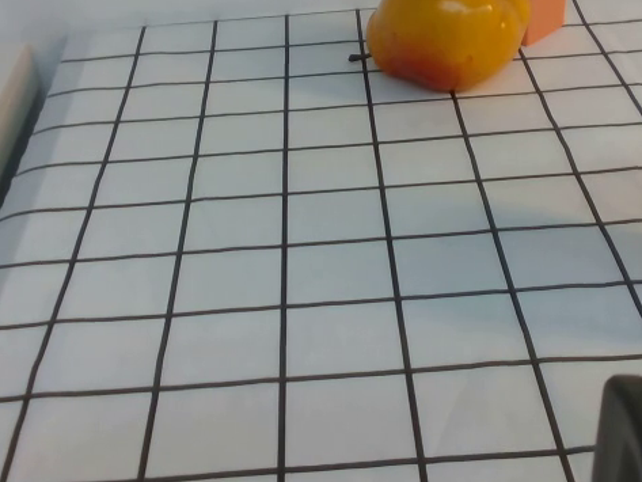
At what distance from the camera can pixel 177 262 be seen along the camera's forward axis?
371 millimetres

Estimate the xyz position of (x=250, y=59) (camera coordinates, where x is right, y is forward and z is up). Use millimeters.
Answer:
(-44, 514, 113)

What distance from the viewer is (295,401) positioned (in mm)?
307

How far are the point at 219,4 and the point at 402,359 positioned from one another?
12.77 inches

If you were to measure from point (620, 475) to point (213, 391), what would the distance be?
0.230 meters

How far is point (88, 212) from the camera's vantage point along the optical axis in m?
0.404

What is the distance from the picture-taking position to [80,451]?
297 millimetres

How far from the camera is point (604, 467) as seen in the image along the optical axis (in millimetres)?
108

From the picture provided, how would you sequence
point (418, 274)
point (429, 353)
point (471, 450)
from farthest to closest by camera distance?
point (418, 274) → point (429, 353) → point (471, 450)

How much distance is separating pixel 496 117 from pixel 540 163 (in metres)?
0.048

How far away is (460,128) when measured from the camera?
1.444 ft

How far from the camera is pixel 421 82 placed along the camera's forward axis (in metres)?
0.469

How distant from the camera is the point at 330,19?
1.798ft

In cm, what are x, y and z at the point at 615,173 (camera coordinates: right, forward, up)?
(14.4, 40.2, 3.3)

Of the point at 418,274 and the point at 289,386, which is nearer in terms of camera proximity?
the point at 289,386

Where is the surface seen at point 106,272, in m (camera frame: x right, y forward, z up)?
(-0.094, 0.369, -0.014)

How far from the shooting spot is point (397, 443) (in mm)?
290

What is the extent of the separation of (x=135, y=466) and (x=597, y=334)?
0.180 meters

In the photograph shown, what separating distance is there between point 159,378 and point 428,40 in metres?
0.231

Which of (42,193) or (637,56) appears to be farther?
(637,56)

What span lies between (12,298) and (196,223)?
0.281 ft

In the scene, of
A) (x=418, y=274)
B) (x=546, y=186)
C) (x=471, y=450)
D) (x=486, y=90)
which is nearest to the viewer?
(x=471, y=450)

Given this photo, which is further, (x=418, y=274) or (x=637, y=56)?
(x=637, y=56)
